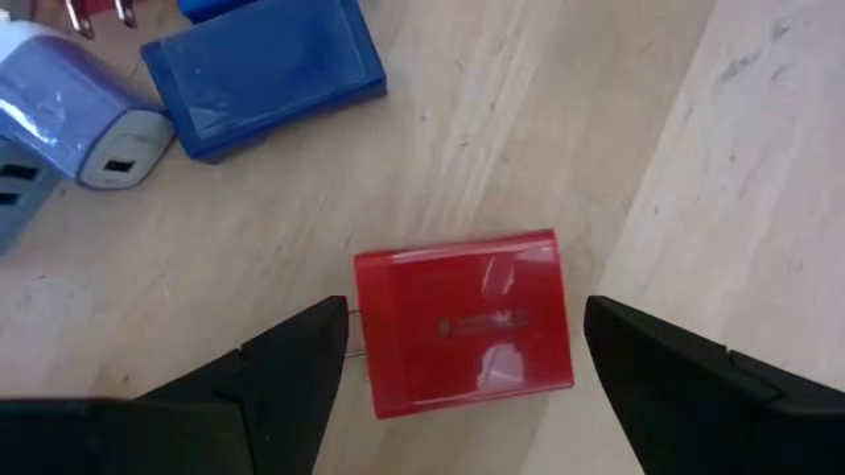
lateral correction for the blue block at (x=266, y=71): Left
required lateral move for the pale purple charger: Left
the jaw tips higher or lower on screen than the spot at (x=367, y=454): Higher
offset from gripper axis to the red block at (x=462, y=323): 1mm left and 2mm down
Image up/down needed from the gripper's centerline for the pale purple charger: Up
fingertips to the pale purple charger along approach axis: 10mm
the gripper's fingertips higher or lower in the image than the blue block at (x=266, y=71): Lower
